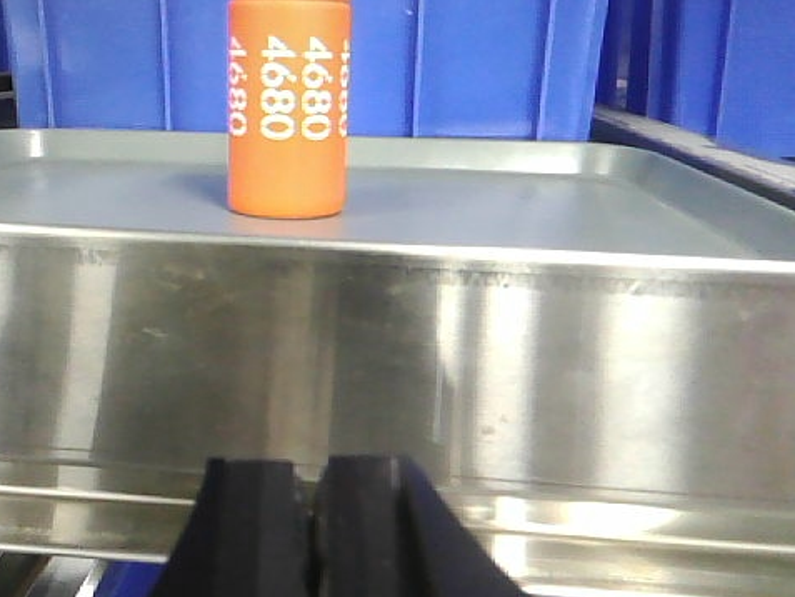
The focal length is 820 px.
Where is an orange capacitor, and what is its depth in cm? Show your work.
Location: (289, 102)
Edge pixels: (228, 102), (348, 105)
Span in pixels = √((348 - 228)² + (105 - 102)²) = 120 px
Physical span ≈ 4.4 cm
Distance from the camera = focal length × physical span / span in pixels = 820 × 4.4 / 120 = 30.1 cm
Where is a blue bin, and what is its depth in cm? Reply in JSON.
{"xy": [477, 34], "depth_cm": 43.7}
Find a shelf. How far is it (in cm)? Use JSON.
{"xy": [319, 342], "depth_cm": 21.7}
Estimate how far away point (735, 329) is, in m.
0.20
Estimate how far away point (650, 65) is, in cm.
58.9
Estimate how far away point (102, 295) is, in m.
0.21
